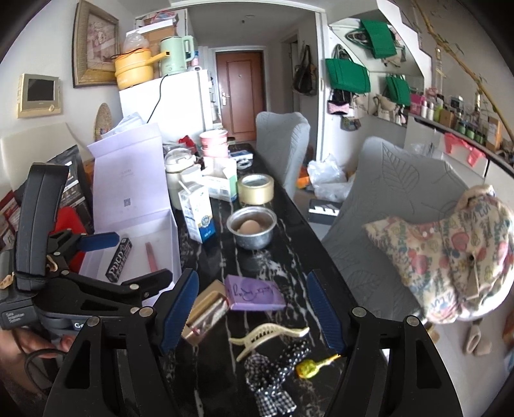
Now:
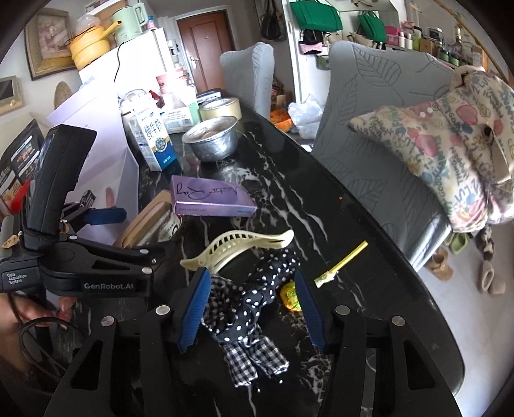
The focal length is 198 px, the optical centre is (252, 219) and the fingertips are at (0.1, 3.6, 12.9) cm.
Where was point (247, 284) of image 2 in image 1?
[280, 363]
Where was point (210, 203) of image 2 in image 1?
[256, 303]
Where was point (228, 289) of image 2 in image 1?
[267, 364]
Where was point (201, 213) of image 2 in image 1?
[248, 309]
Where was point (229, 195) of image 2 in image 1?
[268, 295]
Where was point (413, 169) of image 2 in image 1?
[404, 281]
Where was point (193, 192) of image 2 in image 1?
[245, 294]
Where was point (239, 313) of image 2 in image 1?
[275, 380]
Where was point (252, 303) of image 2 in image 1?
[282, 374]
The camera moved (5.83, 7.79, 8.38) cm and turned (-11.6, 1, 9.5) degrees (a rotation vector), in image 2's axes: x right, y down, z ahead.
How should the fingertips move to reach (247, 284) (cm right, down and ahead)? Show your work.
Same point in image 1: (280, 363)
Lens distortion: too large to triangulate
Depth ≈ 13.7 cm
Right of the camera ≈ -0.4 cm
Down from the camera ≈ 4.7 cm
Offset = (right, down, depth) - fingertips = (-0.4, 4.7, 13.7) - (0.1, 3.6, 12.9) = (-0.5, 1.1, 0.8) cm
Between the fingers? maybe
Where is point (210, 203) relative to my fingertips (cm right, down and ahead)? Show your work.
Same point in image 1: (256, 303)
Lens distortion: too large to triangulate
Depth ≈ 19.1 cm
Right of the camera ≈ -4.2 cm
Down from the camera ≈ -1.6 cm
Offset = (right, down, depth) - fingertips = (-4.2, -1.6, 19.1) - (0.1, 3.6, 12.9) = (-4.3, -5.2, 6.2) cm
Between the fingers? no
